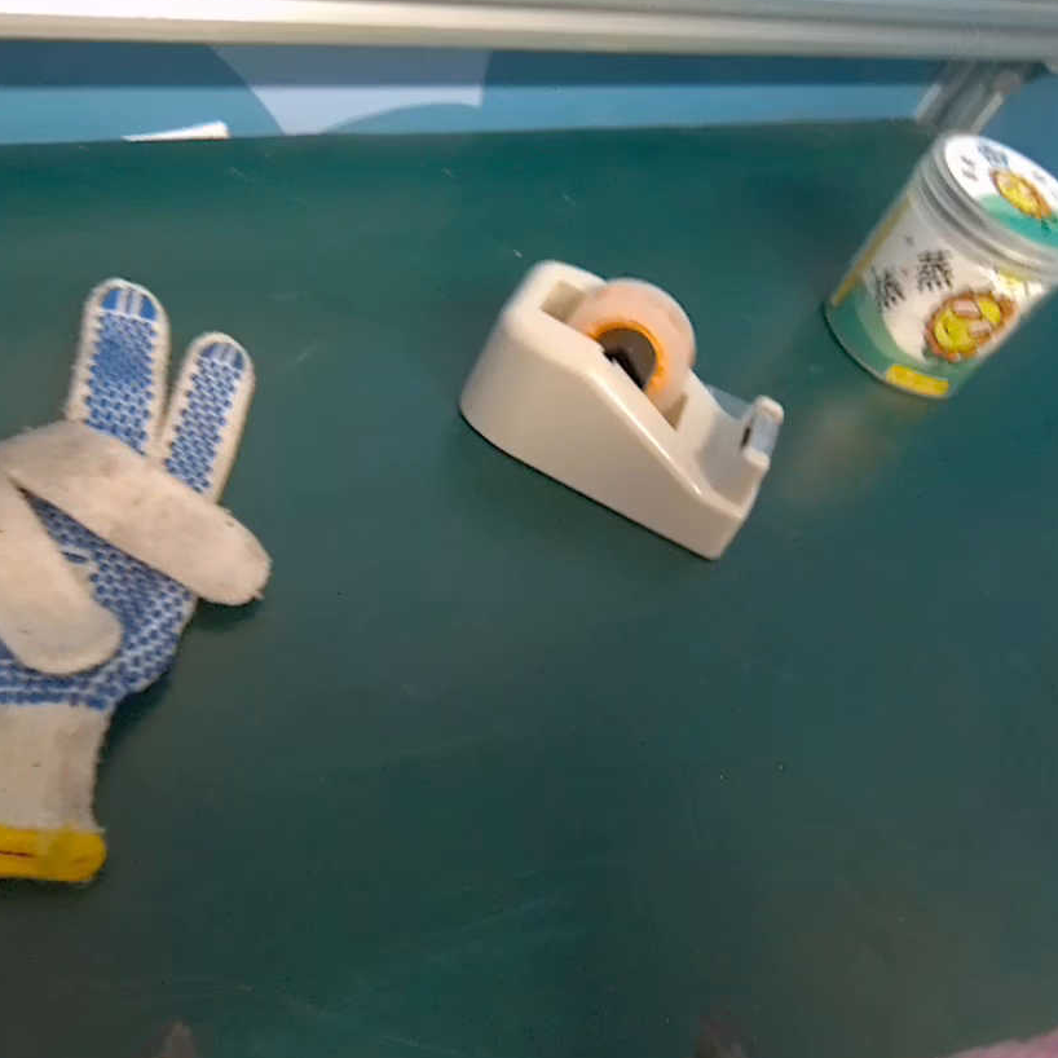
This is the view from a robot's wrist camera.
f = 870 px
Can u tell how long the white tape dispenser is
10.5 cm
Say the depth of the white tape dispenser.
29.7 cm
